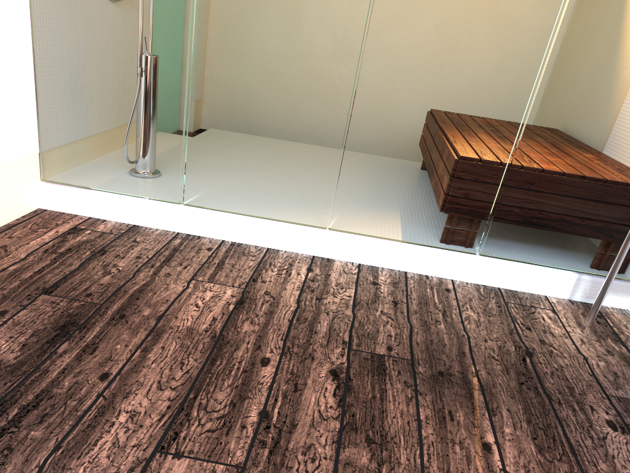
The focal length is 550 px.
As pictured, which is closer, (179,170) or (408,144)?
(408,144)

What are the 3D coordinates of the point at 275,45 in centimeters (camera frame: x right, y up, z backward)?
(-16, 85, -218)

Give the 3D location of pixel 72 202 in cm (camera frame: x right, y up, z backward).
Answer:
(-112, 26, -253)

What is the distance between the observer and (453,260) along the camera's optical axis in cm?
244

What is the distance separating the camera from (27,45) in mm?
2252

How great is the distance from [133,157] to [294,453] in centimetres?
161

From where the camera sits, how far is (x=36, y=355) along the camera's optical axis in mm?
1552

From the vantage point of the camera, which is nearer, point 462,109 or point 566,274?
point 462,109

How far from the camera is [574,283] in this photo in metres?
2.42

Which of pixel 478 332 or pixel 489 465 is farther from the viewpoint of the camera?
pixel 478 332

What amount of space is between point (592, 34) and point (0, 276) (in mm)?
2326

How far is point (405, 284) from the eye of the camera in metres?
2.36

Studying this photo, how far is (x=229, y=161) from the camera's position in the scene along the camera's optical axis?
2.38 meters

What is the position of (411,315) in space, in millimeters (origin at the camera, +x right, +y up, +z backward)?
(374, -218, -2102)

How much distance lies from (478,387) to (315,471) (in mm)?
667

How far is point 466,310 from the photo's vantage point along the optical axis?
7.23 ft

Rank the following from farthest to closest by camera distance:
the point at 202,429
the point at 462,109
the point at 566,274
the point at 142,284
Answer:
1. the point at 566,274
2. the point at 462,109
3. the point at 142,284
4. the point at 202,429

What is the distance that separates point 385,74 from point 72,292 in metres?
1.43

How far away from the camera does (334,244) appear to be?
8.09 feet

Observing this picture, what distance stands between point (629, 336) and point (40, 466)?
2.13 metres

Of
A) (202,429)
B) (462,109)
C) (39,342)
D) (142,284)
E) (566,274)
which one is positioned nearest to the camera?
(202,429)

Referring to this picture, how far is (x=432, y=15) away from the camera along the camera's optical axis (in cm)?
207

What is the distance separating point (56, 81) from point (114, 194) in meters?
0.53
